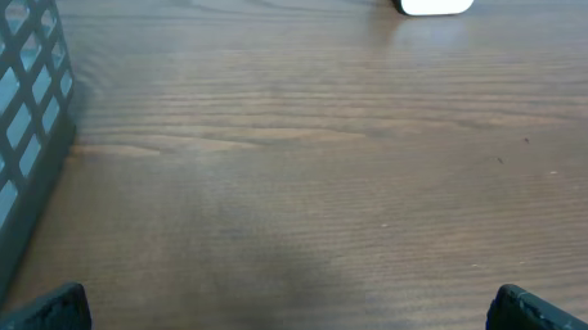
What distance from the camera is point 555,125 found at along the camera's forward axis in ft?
1.146

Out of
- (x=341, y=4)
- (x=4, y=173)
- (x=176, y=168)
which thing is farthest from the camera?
(x=341, y=4)

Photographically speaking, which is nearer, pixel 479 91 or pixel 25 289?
pixel 25 289

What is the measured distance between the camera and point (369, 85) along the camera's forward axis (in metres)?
0.377

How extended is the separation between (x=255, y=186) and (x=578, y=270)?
209 millimetres

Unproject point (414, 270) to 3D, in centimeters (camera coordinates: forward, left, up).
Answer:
(25.2, -7.2, -6.3)

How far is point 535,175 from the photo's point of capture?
0.309 metres

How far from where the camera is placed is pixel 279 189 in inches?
11.41

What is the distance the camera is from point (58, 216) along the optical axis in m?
0.265

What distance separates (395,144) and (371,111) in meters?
0.042

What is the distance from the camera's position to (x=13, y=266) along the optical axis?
23.0cm

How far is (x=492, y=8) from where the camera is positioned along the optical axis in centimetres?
48.9

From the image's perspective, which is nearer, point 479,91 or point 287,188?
point 287,188

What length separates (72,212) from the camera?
268 millimetres

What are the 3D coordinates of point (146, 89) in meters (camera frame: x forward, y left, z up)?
(0.359, 0.128, 0.066)

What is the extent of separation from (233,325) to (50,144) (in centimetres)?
16.6

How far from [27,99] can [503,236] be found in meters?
0.296

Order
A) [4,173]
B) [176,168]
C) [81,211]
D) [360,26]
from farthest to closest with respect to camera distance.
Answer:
[360,26], [176,168], [81,211], [4,173]

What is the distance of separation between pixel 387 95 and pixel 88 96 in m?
0.257

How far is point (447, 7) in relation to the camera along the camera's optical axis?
462mm

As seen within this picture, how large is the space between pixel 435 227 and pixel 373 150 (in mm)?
76

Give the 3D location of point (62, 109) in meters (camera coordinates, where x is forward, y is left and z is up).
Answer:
(0.280, 0.158, 0.038)

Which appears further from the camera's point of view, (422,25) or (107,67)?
(422,25)
